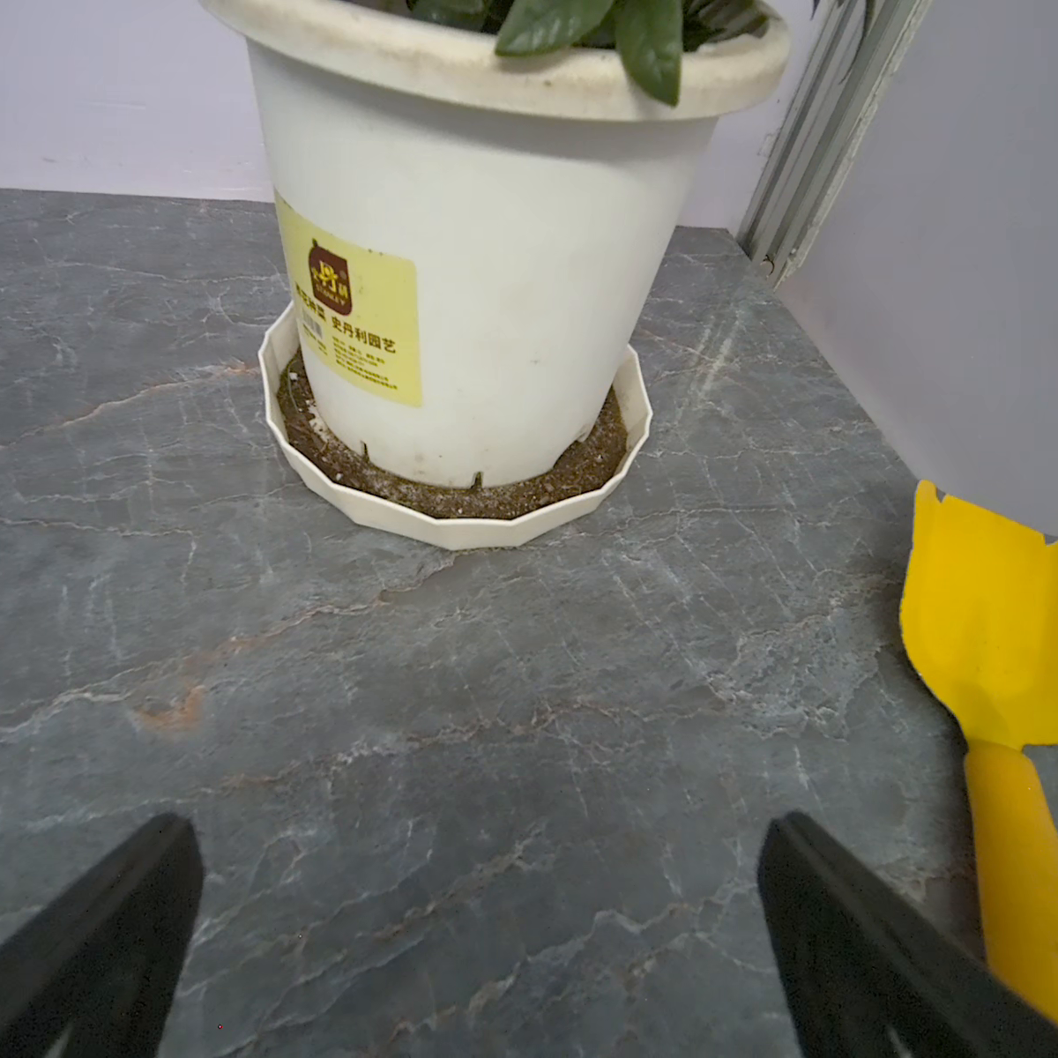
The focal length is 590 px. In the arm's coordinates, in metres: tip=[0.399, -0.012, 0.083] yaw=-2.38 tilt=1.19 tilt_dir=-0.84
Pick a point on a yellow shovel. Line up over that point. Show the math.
Yellow shovel: at (1008, 597)
Going straight down, the gripper lands at: (449, 933)
Offset right in the picture ≈ 0.203 m
Offset up in the picture ≈ 0.102 m
Picture right, in the arm's axes = (cos(yaw), sin(yaw)) = (cos(-2.38), sin(-2.38)) = (-0.724, -0.690)
Picture up, in the arm's axes = (-sin(yaw), cos(yaw)) = (0.690, -0.724)
Move = offset right * picture right + offset up * picture up = 0.203 * (-0.724, -0.690) + 0.102 * (0.690, -0.724) = (-0.077, -0.214) m
Target = tip + move = (0.399, -0.012) + (-0.077, -0.214) = (0.322, -0.226) m
Length of the move = sqrt((-0.077)^2 + (-0.214)^2) = 0.227 m
Lined up already (within 0.02 m)? 0.227 >= 0.02, so no
